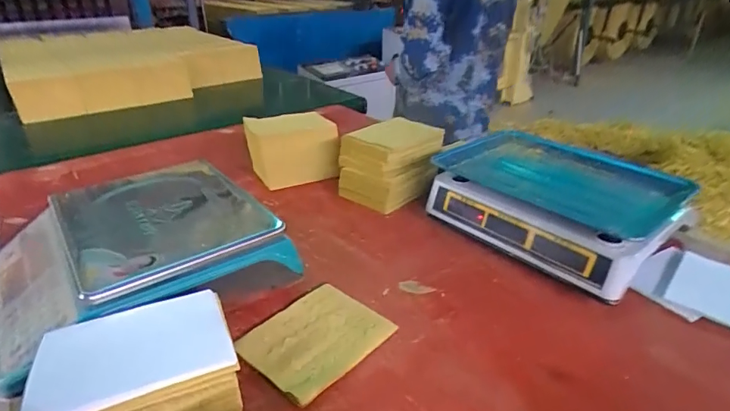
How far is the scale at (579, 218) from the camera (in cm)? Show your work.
Edges: (431, 161), (671, 235)
Physical size ≈ 43.1 cm
Apparent size = √((671 − 431)² + (235 − 161)²) = 251 px
Focal length ≈ 440 px
Depth = focal length × physical size / apparent size = 440 × 43.1 / 251 = 75.6 cm
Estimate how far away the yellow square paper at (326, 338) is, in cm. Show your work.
Edges: (234, 345), (398, 326)
Physical size ≈ 19.7 cm
Apparent size = √((398 − 234)² + (345 − 326)²) = 165 px
Depth = focal length × physical size / apparent size = 440 × 19.7 / 165 = 52.5 cm
